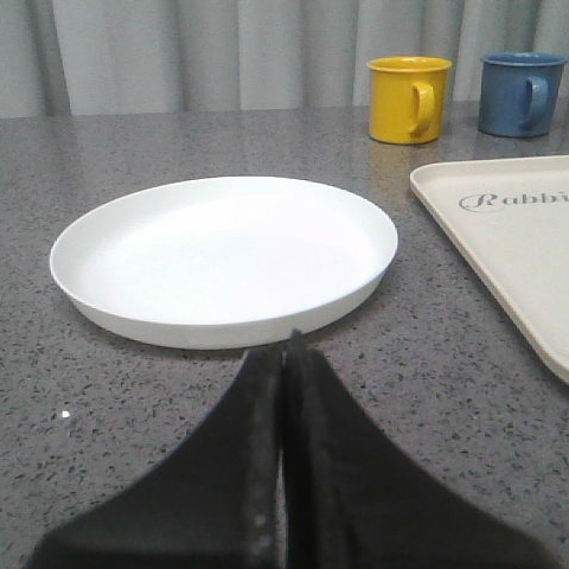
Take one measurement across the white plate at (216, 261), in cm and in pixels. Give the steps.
True size ≈ 16.9 cm
Opposite edges: (53, 272), (393, 252)
Size in the image = √((393 - 53)² + (272 - 252)²) = 341 px
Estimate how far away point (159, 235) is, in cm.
37.0
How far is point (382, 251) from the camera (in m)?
0.31
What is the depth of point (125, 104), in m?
0.69
